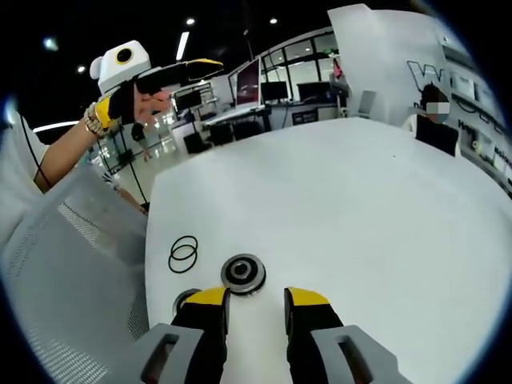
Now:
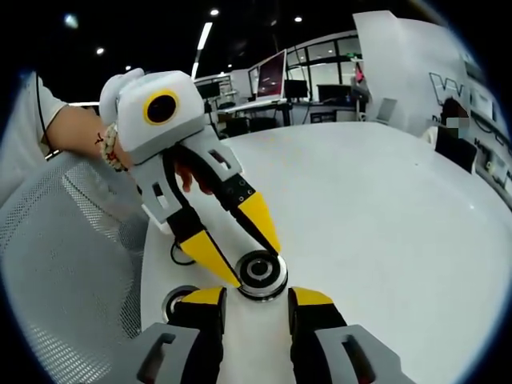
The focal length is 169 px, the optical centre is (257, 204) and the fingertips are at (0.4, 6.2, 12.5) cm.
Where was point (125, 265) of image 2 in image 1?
[127, 280]
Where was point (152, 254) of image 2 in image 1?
[152, 266]
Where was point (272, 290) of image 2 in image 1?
[253, 285]
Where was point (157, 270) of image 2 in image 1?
[158, 281]
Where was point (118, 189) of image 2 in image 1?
[111, 208]
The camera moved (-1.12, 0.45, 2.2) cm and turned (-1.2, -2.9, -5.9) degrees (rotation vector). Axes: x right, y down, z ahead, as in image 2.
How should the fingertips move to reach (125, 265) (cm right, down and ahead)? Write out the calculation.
Same point in image 1: (127, 280)
Lens distortion: too large to triangulate
Depth ≈ 15.4 cm
Right of the camera ≈ -16.6 cm
Down from the camera ≈ 7.6 cm
From the fingertips = (right, down, depth) - fingertips = (-16.6, 7.6, 15.4) - (0.4, 6.2, 12.5) = (-17.0, 1.4, 2.9) cm
Is that point where the fingertips would close? no
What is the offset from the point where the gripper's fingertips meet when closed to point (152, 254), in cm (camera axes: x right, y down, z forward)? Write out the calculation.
Same point in image 1: (152, 266)
Lens distortion: too large to triangulate
Depth ≈ 16.8 cm
Right of the camera ≈ -12.6 cm
Down from the camera ≈ 5.9 cm
From the fingertips = (right, down, depth) - fingertips = (-12.6, 5.9, 16.8) - (0.4, 6.2, 12.5) = (-13.0, -0.3, 4.3) cm
Is that point where the fingertips would close? no
